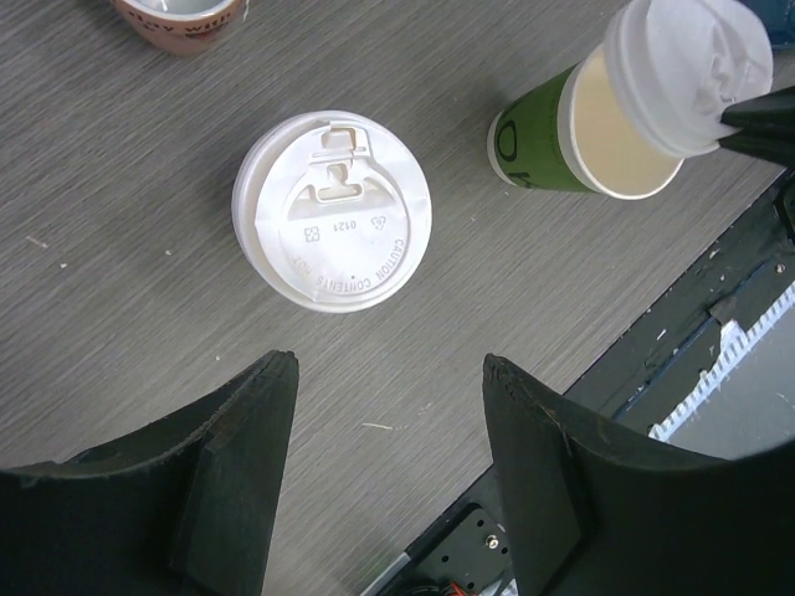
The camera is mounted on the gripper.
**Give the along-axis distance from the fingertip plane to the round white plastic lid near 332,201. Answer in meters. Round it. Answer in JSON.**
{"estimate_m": 0.09}

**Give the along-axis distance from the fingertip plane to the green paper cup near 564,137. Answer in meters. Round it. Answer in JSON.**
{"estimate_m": 0.15}

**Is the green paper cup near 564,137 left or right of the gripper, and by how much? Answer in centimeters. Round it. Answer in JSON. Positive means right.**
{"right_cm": 9}

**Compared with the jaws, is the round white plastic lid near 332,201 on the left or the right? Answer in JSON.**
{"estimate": "left"}

